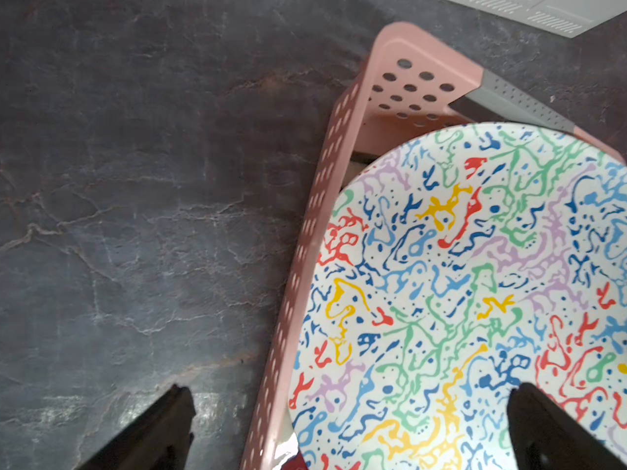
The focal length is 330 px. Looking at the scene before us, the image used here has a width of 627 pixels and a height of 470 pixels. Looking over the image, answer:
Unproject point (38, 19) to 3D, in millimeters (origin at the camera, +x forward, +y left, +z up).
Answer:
(185, 143, 106)

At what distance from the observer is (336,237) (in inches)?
8.07

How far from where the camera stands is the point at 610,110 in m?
0.316

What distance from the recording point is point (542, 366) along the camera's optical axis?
0.601ft

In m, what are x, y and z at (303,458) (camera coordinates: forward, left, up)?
(0.197, 0.004, -0.119)

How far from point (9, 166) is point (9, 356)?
0.298 ft

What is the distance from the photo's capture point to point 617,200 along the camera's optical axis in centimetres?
17.5

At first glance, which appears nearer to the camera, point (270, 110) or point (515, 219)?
point (515, 219)

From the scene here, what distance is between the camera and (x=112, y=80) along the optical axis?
0.640 feet

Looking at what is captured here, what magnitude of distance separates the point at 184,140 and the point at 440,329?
0.615ft

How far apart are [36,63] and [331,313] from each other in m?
0.204

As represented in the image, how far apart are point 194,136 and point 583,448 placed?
0.213m

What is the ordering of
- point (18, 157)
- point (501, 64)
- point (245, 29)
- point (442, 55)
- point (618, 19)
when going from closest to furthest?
point (442, 55)
point (18, 157)
point (245, 29)
point (501, 64)
point (618, 19)

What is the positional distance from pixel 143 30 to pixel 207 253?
0.127 meters

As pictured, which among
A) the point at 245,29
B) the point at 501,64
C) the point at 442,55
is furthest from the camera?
the point at 501,64

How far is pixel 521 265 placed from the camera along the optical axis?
7.43 inches

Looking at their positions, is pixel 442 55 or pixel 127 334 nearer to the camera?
pixel 442 55

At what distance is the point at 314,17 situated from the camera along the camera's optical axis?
222 mm

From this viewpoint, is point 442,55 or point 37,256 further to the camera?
point 37,256

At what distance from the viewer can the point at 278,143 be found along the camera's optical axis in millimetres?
219

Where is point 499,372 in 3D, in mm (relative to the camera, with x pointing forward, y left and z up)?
(187, -110, -76)

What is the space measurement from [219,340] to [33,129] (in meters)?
0.145

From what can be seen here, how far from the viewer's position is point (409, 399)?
19.7 cm
